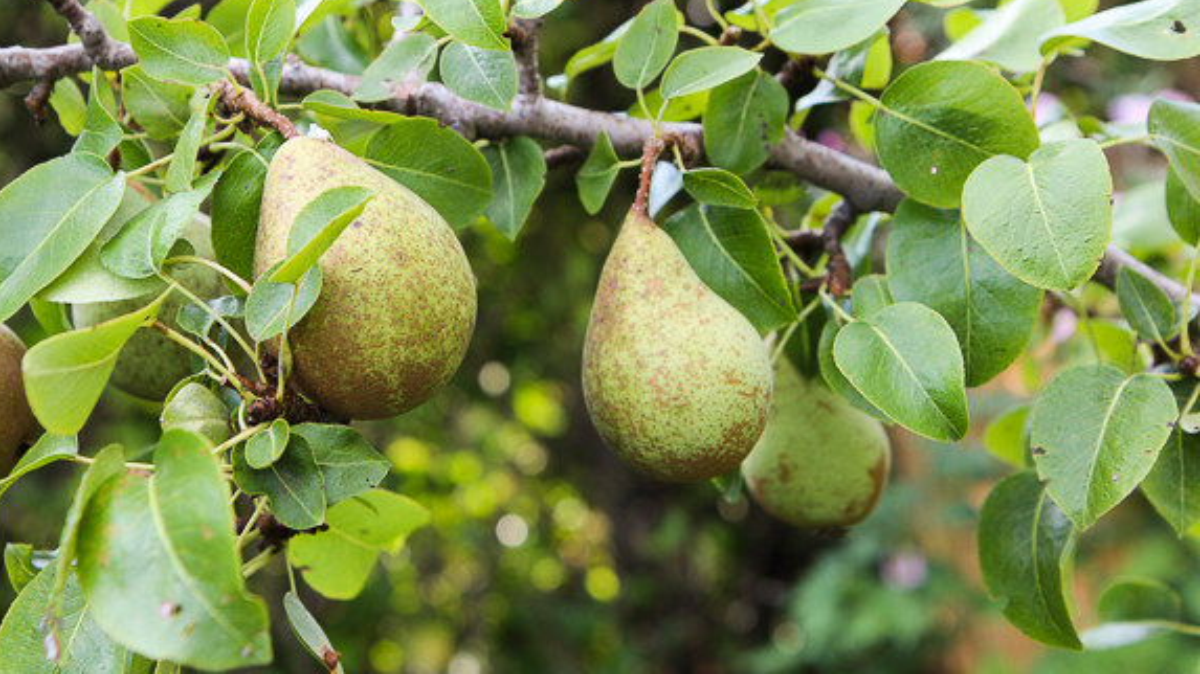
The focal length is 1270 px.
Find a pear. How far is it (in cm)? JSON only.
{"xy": [369, 287], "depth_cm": 33.5}
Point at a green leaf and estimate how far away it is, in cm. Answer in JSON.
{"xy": [962, 287], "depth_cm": 40.4}
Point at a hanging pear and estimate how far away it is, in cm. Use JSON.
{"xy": [671, 358], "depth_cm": 38.4}
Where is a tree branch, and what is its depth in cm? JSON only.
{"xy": [465, 116], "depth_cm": 43.4}
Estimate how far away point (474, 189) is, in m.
0.400
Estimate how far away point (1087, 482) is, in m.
0.378
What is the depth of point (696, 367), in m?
0.382
